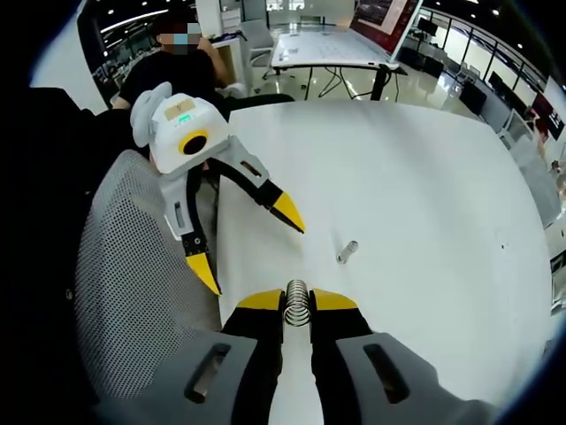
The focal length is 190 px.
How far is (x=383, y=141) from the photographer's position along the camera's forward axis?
0.35m

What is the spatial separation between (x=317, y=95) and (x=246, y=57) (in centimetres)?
87.8

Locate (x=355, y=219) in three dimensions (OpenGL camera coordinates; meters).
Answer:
(0.099, -0.014, -0.269)

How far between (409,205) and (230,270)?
301mm

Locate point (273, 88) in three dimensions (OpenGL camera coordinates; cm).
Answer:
(-18.4, 136.7, -181.2)

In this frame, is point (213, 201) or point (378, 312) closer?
point (378, 312)

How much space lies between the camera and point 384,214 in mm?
270

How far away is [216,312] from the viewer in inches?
8.62

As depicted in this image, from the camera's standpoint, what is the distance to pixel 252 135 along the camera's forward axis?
1.205 ft

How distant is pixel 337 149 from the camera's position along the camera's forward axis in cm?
34.0

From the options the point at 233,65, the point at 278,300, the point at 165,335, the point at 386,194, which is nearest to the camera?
the point at 278,300

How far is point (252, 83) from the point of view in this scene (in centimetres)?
185.4

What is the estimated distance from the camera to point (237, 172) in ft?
0.64

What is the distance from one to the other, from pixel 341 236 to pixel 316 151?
0.553 ft

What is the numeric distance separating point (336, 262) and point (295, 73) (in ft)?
8.37

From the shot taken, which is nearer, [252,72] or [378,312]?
[378,312]

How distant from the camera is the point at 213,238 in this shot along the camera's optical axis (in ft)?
0.89

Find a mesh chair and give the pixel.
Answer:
[133,291]

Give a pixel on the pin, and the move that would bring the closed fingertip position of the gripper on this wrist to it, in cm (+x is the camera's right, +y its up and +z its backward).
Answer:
(346, 251), offset (6.0, 1.4, -7.7)
